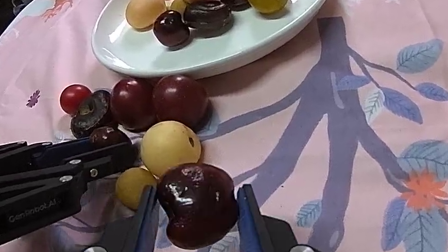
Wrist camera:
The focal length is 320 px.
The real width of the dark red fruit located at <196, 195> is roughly 0.03 meters.
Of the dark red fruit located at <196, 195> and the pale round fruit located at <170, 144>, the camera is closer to the dark red fruit.
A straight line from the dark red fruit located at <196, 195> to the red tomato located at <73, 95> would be 0.21 meters long.
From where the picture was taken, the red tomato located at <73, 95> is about 0.28 meters away.
